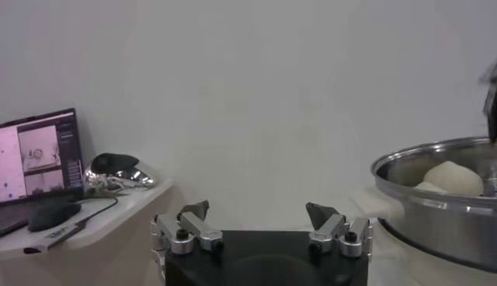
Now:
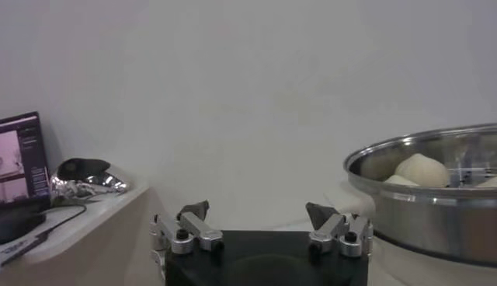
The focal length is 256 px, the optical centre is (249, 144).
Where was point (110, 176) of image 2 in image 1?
[138, 171]
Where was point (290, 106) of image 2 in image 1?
[315, 109]
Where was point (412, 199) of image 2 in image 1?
[443, 206]
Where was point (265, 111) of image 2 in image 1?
[290, 113]
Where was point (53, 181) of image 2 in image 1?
[86, 174]
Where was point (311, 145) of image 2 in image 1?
[334, 149]
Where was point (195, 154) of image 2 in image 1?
[219, 153]
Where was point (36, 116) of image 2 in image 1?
[73, 113]
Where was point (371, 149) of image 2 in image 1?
[399, 155]
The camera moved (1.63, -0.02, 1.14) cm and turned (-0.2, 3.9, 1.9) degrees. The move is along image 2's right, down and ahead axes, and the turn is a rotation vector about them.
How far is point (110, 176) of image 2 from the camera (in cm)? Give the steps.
Match in image 1: (138, 171)
Lens distortion: small
With the camera's turn undone = (138, 171) rotated by (0.2, -3.9, -1.9) degrees = (118, 175)
Shift in x = 118 - 110 = 8 px, too small to triangulate
Depth by eye: about 64.4 cm
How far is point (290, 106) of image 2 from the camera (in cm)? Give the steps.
Match in image 1: (315, 109)
Lens distortion: small
With the camera's turn undone = (315, 109) rotated by (0.2, -3.9, -1.9) degrees = (296, 107)
Shift in x = 296 - 290 = 6 px, too small to triangulate
Depth by eye: about 66.7 cm
